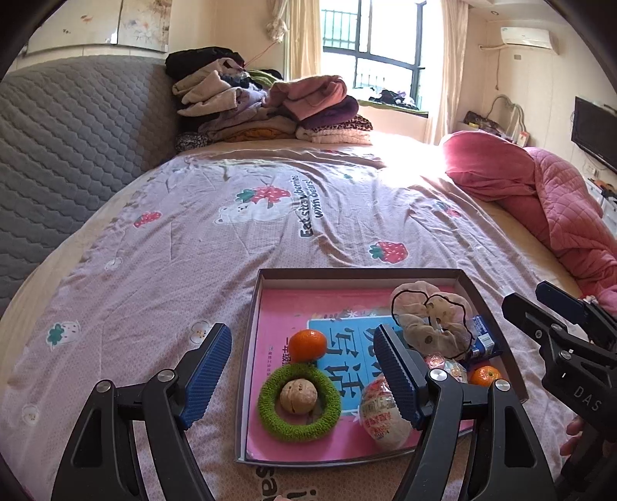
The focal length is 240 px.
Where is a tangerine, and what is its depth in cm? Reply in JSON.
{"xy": [307, 345], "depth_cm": 21.4}
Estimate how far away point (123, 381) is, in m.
0.18
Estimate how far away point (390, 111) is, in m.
2.22
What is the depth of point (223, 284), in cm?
29.4
